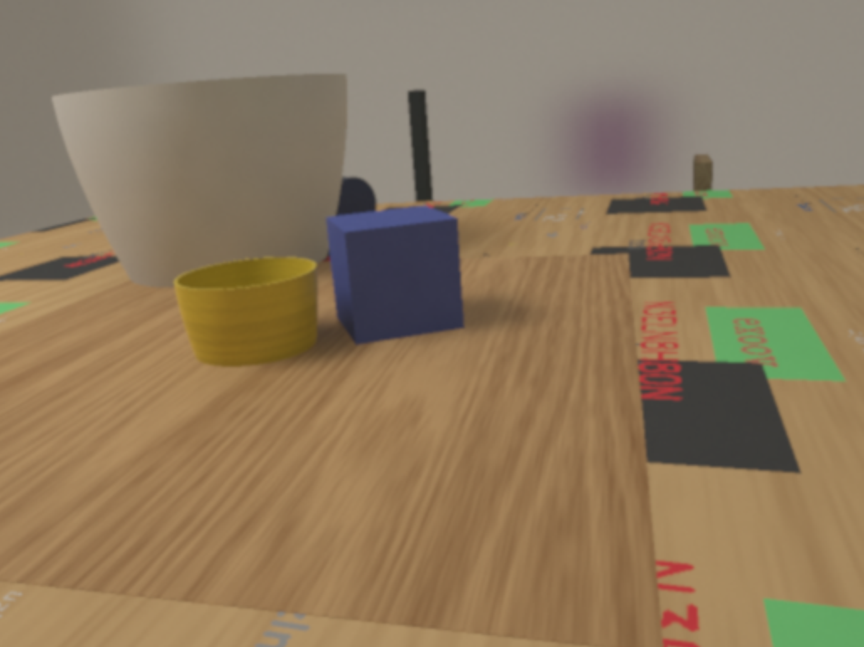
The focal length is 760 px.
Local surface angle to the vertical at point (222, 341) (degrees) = 8
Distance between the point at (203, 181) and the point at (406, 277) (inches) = 7.0
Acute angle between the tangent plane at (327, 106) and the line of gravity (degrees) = 6
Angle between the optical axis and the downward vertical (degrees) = 73
